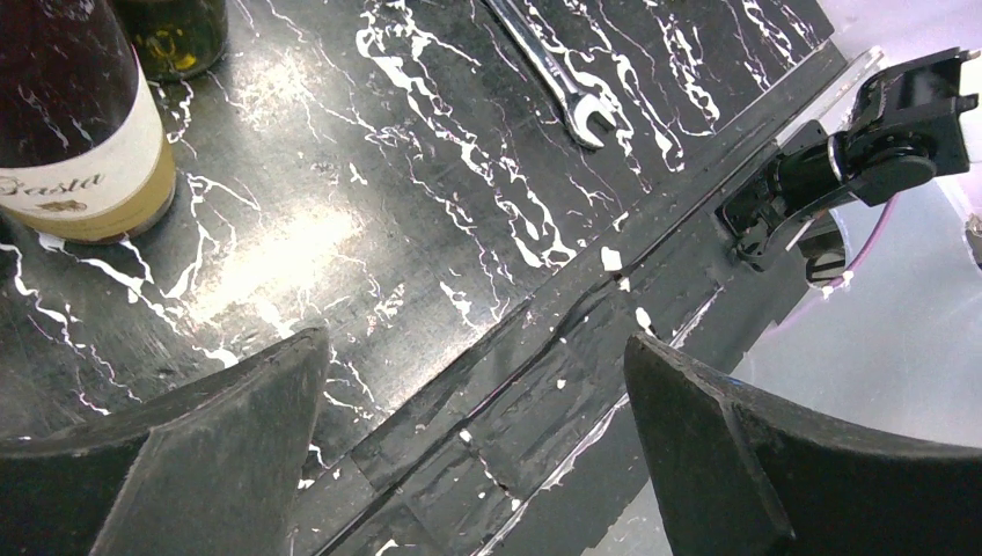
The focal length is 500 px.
Would pushing the metal wrench at (581, 104) toward the gripper mean moving it leftward in the camera's view? Yes.
Suppose the bottle at (87, 159) is dragged straight away from the metal wrench at (581, 104). Which way does it move in the camera's view, right or left? Left.
If a portrait-mode effect kept the foreground crisp and blurred the background, which of the bottle at (87, 159) or the metal wrench at (581, 104) would end up sharper? The bottle.
Suppose the image were accidentally flipped left-to-right. On which side of centre would the bottle at (87, 159) then be, right or left? Right.
